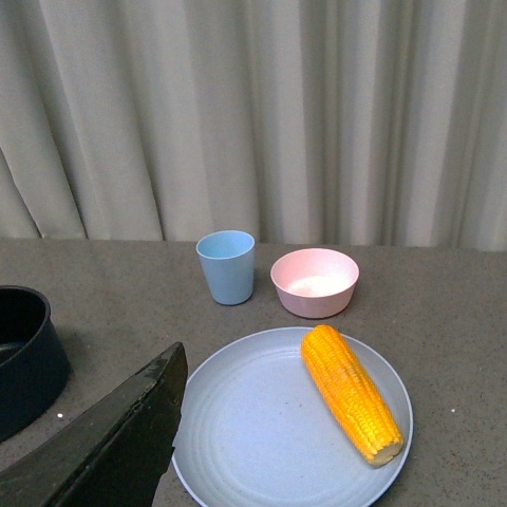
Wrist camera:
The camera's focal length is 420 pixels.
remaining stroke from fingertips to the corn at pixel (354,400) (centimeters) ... 18.8
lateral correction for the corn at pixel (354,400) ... right
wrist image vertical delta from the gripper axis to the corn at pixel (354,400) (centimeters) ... down: 23.1
